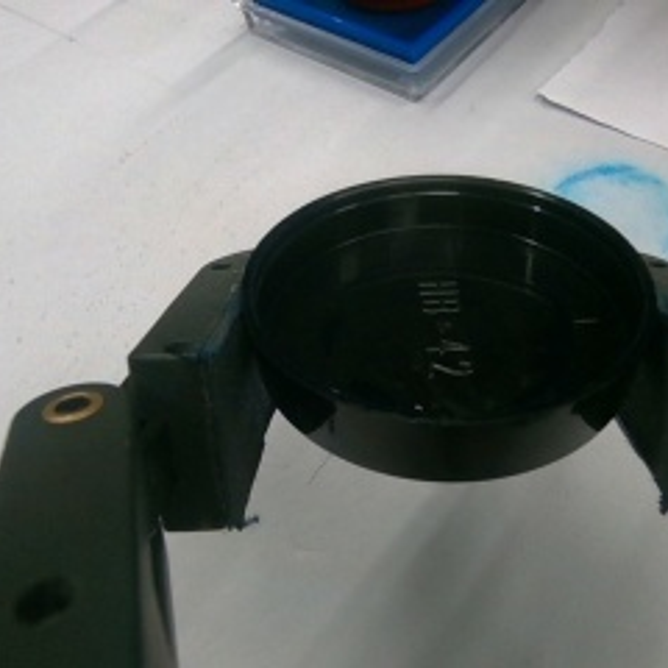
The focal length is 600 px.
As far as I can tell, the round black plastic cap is four inches from the camera.
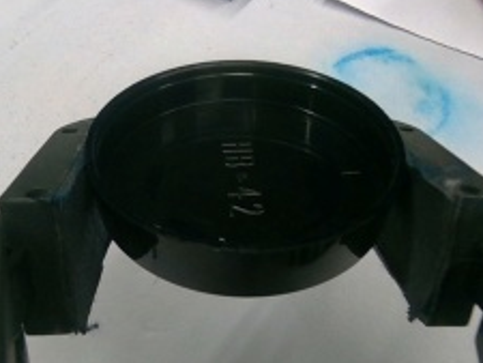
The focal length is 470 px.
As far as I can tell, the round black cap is four inches from the camera.
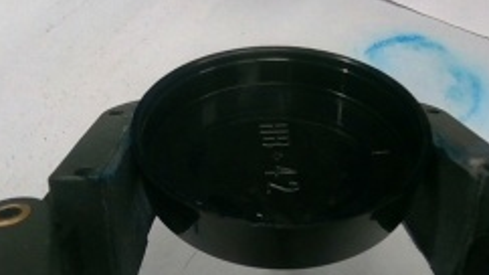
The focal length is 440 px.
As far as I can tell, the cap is four inches from the camera.
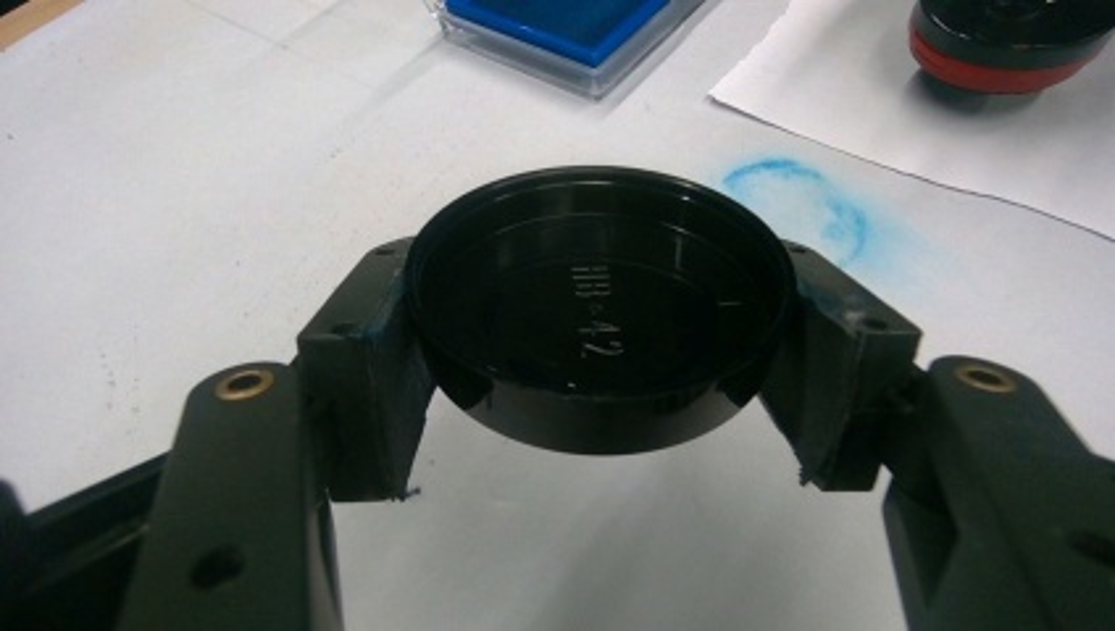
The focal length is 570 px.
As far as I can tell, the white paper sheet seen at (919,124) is seven inches from the camera.
